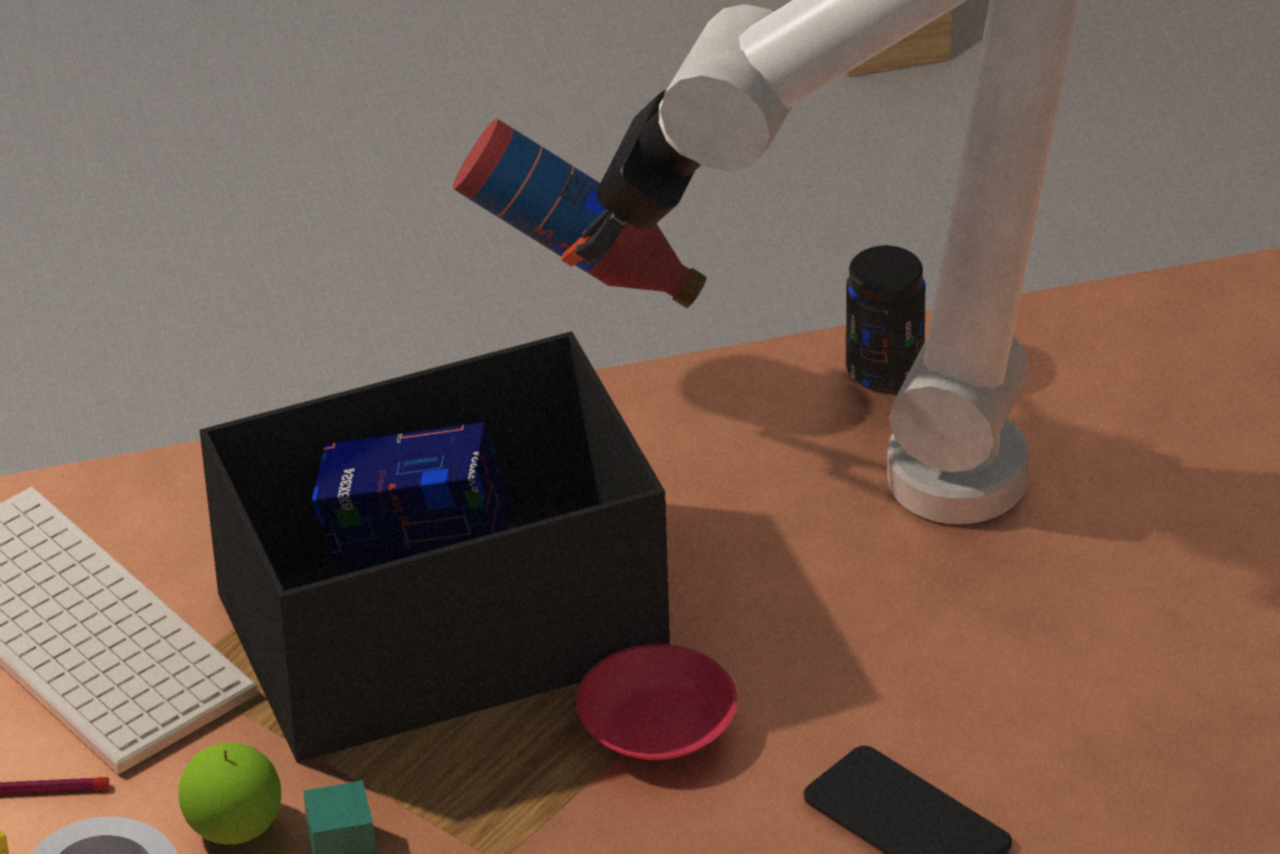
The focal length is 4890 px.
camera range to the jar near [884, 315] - 3.90 m.
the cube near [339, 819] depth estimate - 3.55 m.
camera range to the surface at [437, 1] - 5.96 m.
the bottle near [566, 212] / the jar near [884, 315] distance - 0.28 m.
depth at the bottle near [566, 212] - 3.81 m.
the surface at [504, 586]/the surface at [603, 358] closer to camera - The surface at [504, 586].
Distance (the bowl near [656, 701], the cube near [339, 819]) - 0.28 m.
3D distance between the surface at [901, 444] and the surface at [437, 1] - 2.26 m.
